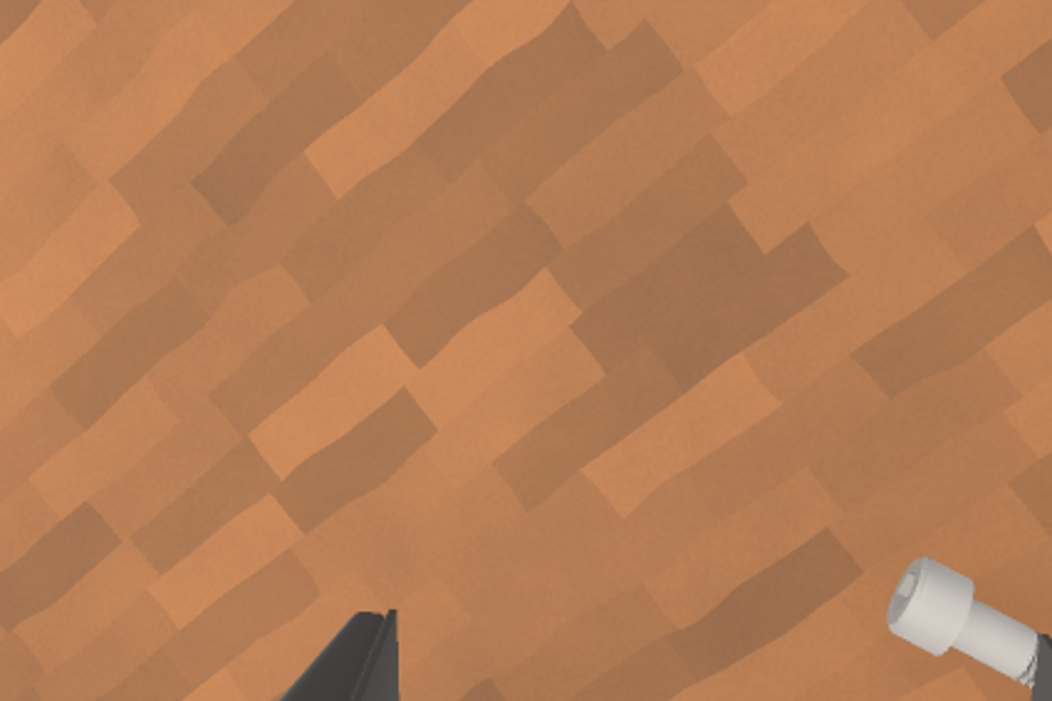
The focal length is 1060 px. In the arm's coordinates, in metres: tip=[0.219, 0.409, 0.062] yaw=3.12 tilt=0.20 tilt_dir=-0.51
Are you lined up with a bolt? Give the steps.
Bolt: pixel (961, 620)
Where the gripper would land: (755, 479)
Error right in the picture ≈ 0.031 m
Error up in the picture ≈ -0.014 m
Picture right, in the arm's axes = (cos(yaw), sin(yaw)) = (cos(3.12), sin(3.12)) = (-1.000, 0.022)
Picture up, in the arm's axes = (-sin(yaw), cos(yaw)) = (-0.022, -1.000)
Move = error right * picture right + error up * picture up = 0.031 * (-1.000, 0.022) + (-0.014) * (-0.022, -1.000) = (-0.031, 0.015) m
New position = tip + move = (0.219, 0.409) + (-0.031, 0.015) = (0.188, 0.424) m
Length of the move = sqrt((-0.031)^2 + 0.015^2) = 0.034 m
Lined up (within 0.02 m)? 0.034 >= 0.02, so no
